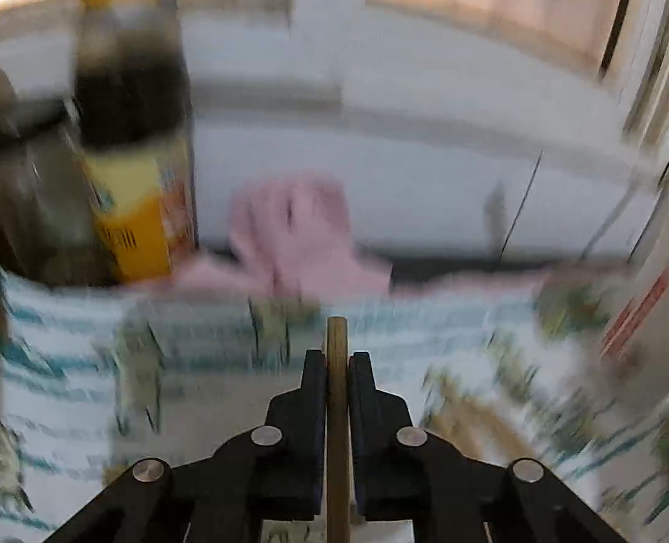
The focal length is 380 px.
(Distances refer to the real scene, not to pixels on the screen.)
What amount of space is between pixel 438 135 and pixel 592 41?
0.25 metres

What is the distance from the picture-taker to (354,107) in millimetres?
226

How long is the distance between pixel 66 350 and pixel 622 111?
51.1 cm

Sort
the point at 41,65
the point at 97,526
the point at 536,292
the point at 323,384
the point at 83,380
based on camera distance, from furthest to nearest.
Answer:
the point at 536,292 > the point at 41,65 > the point at 83,380 > the point at 323,384 > the point at 97,526

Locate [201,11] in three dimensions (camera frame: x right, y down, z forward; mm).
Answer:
(-78, -152, 175)

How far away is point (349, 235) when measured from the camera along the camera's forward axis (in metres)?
0.27

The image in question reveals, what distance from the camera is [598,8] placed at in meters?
0.25

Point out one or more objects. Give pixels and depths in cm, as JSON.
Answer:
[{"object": "dark-lidded jar", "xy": [25, 197], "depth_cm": 14.8}, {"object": "pink rag", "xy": [296, 229], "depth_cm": 21.3}, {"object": "cat-print cloth", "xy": [54, 407], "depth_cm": 12.7}, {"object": "soy sauce bottle", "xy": [129, 122], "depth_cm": 14.2}, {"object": "wooden chopstick", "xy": [336, 475], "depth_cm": 10.6}]

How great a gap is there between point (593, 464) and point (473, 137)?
23.0 centimetres

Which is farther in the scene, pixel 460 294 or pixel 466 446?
pixel 460 294

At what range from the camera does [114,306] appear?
142mm

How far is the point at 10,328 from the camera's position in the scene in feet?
0.41

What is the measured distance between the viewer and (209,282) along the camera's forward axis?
7.22 inches

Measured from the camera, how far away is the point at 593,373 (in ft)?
0.71

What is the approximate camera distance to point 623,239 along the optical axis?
329mm

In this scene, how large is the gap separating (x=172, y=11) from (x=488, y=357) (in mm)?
250

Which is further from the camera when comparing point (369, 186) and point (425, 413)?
point (369, 186)

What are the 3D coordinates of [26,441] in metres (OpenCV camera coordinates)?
(-0.142, 0.080, 0.119)
